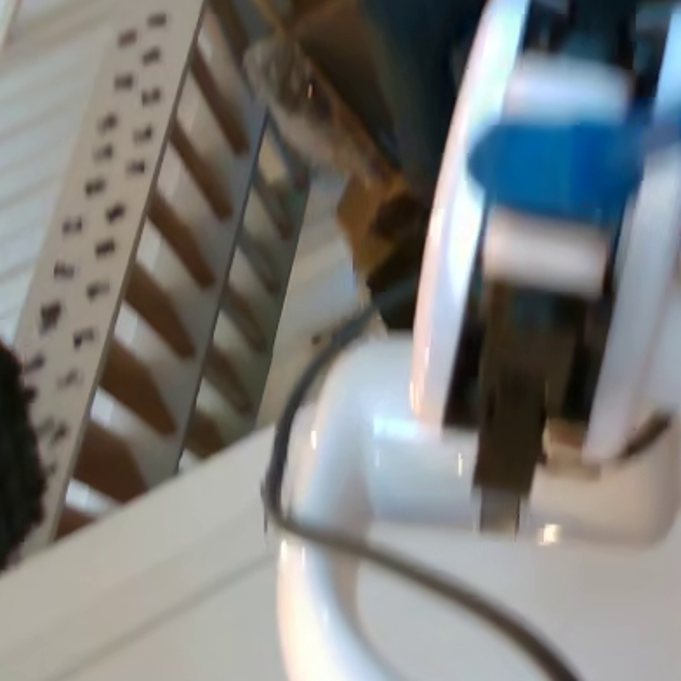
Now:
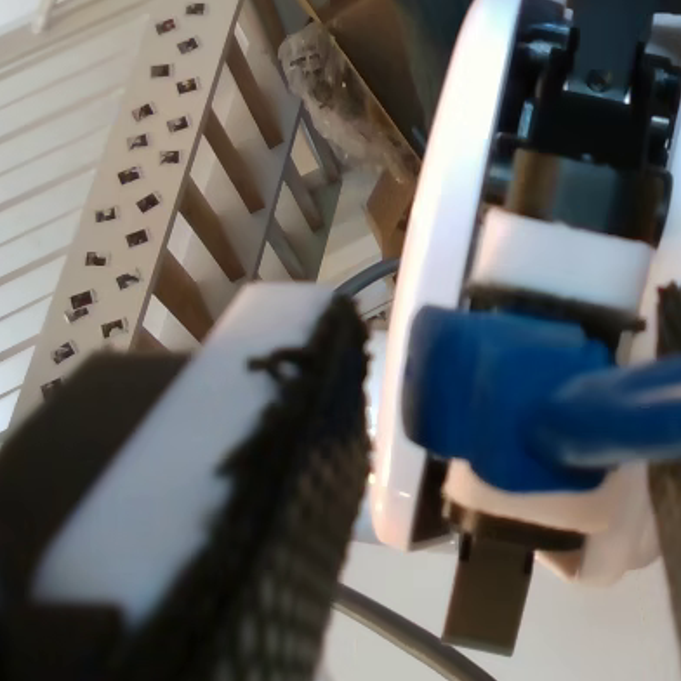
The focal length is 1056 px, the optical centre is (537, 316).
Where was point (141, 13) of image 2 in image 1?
[102, 26]
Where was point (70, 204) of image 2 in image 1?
[34, 217]
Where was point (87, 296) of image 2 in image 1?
[57, 307]
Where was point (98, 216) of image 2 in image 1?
[65, 226]
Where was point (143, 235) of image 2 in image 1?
[111, 245]
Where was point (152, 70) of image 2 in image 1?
[115, 82]
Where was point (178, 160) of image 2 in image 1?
[144, 169]
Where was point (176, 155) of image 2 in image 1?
[142, 164]
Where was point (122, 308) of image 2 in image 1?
[92, 321]
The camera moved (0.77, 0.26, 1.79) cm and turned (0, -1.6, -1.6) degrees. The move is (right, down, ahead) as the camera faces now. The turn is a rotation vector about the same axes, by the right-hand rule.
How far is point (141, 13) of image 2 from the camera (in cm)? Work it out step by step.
Match in image 1: (102, 26)
Lens distortion: small
Corrected for the turn = (102, 26) rotated by (0, 1.6, 1.6) degrees = (144, 18)
Disparity in y = 18 − 13 = 5 px, too small to triangulate
Estimated depth ≈ 317.0 cm
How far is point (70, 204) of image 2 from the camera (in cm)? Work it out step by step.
Match in image 1: (34, 217)
Lens distortion: small
Corrected for the turn = (34, 217) rotated by (0, 1.6, 1.6) degrees = (73, 205)
Disparity in x = 73 − 70 = 3 px, too small to triangulate
Estimated depth ≈ 302.4 cm
